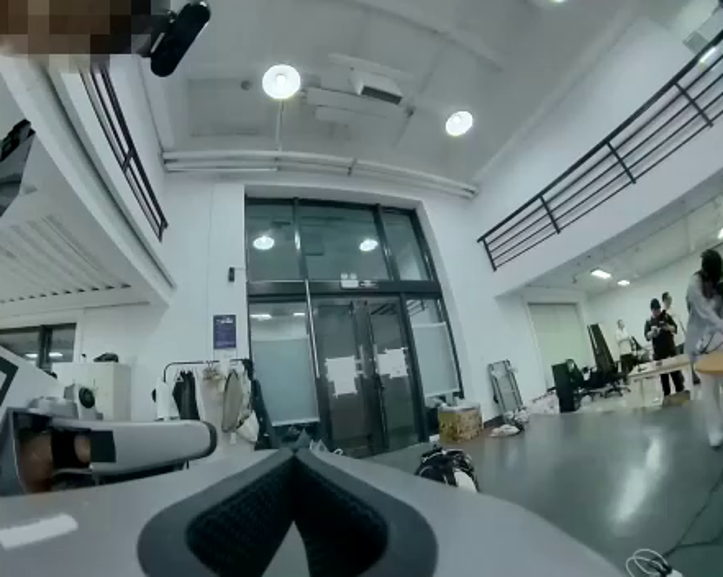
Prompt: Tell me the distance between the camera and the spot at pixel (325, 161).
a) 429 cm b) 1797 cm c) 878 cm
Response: a

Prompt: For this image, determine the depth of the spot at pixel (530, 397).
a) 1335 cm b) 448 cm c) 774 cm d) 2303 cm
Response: b

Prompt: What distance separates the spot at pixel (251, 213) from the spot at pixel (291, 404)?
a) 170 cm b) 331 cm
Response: b

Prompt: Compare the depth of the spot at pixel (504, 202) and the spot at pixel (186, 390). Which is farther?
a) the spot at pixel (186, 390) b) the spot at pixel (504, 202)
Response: b

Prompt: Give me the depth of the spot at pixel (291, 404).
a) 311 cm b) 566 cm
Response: a

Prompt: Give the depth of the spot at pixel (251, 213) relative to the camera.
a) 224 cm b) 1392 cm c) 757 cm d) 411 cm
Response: d

